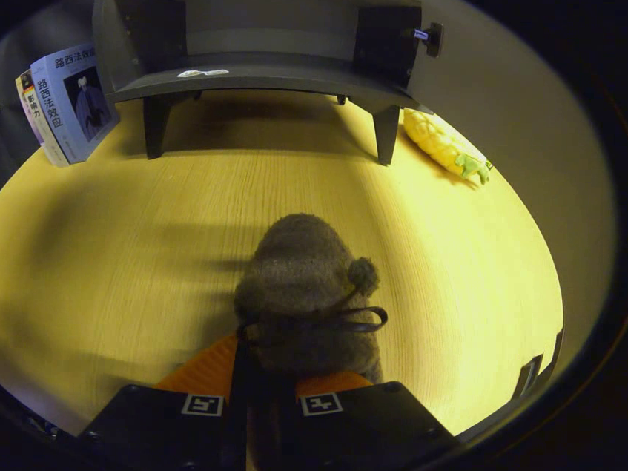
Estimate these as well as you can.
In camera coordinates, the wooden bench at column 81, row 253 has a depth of 0.164m.
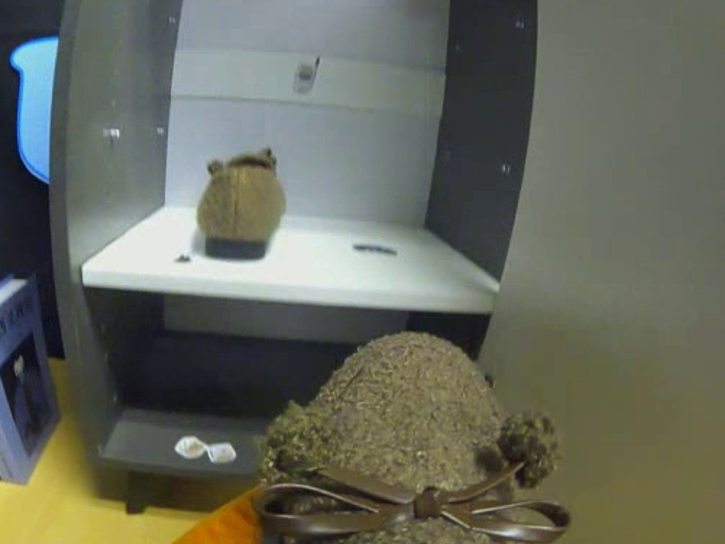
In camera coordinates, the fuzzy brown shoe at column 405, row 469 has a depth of 0.116m.
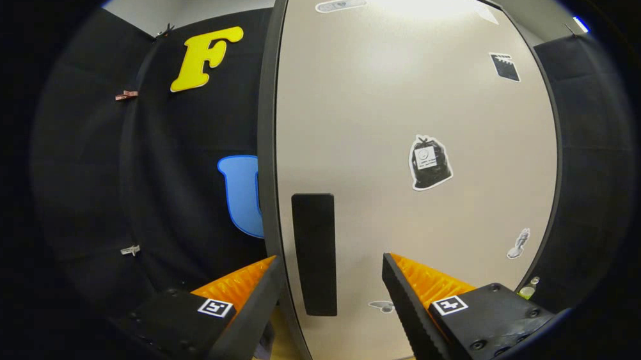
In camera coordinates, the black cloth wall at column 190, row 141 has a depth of 0.562m.
